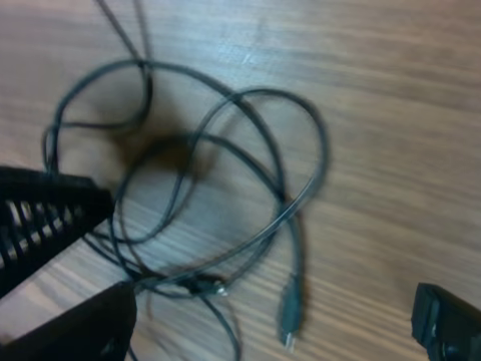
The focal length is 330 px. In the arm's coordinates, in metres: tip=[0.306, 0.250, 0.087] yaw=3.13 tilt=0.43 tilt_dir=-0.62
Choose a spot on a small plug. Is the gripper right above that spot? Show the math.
Small plug: pixel (290, 312)
Going straight down, the gripper lands at: (342, 211)
Error right in the image ~ -0.030 m
Error up in the image ~ -0.071 m
Image right, in the arm's axes = (cos(yaw), sin(yaw)) = (cos(3.13), sin(3.13)) = (-1.000, 0.012)
Image up, in the arm's axes = (-sin(yaw), cos(yaw)) = (-0.012, -1.000)
Move = error right * image right + error up * image up = -0.030 * (-1.000, 0.012) + (-0.071) * (-0.012, -1.000) = (0.031, 0.071) m
Goal = tip + move = (0.306, 0.250) + (0.031, 0.071) = (0.337, 0.321) m
Distance to move = sqrt(0.031**2 + 0.071**2) = 0.077 m
Lined up (within 0.02 m)? 0.077 >= 0.02, so no
